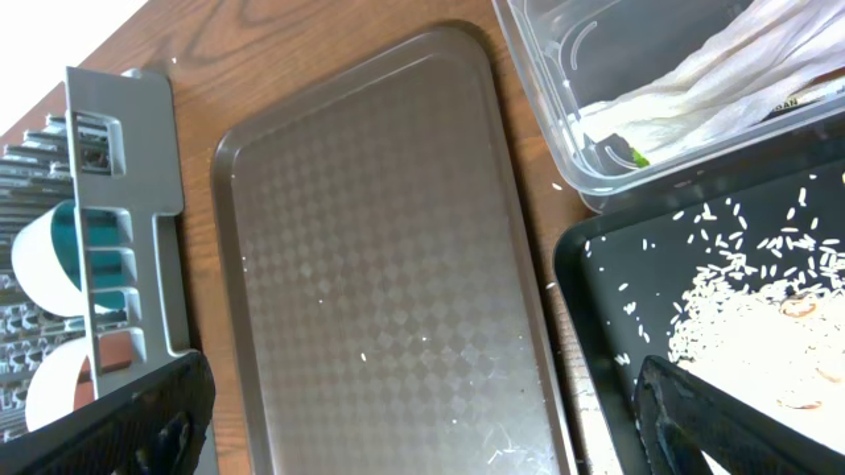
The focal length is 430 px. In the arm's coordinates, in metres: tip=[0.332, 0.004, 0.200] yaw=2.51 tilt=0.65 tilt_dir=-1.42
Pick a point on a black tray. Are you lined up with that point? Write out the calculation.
Black tray: pixel (601, 297)
Going straight down, the gripper lands at: (561, 302)
Gap right in the image ≈ 0.017 m
Gap up in the image ≈ 0.000 m
Image right, in the arm's axes = (cos(yaw), sin(yaw)) = (cos(2.51), sin(2.51)) = (-0.807, 0.590)
Image up, in the arm's axes = (-sin(yaw), cos(yaw)) = (-0.590, -0.807)
Move = gap right · image right + gap up · image up = 0.017 · (-0.807, 0.590) + 0.000 · (-0.590, -0.807) = (-0.014, 0.010) m
New position = tip + move = (0.332, 0.004) + (-0.014, 0.010) = (0.318, 0.014) m
Distance to move = √((-0.014)² + 0.010²) = 0.017 m
Lined up (within 0.02 m)? 0.017 < 0.02, so yes
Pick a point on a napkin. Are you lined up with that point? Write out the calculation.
Napkin: pixel (713, 85)
Going straight down, the gripper lands at: (561, 302)
Gap right in the image ≈ 0.073 m
Gap up in the image ≈ 0.113 m
Image right, in the arm's axes = (cos(yaw), sin(yaw)) = (cos(2.51), sin(2.51)) = (-0.807, 0.590)
Image up, in the arm's axes = (-sin(yaw), cos(yaw)) = (-0.590, -0.807)
Move = gap right · image right + gap up · image up = 0.073 · (-0.807, 0.590) + 0.113 · (-0.590, -0.807) = (-0.126, -0.048) m
New position = tip + move = (0.332, 0.004) + (-0.126, -0.048) = (0.206, -0.044) m
Distance to move = √((-0.126)² + (-0.048)²) = 0.135 m
Lined up (within 0.02 m)? 0.135 ≥ 0.02, so no
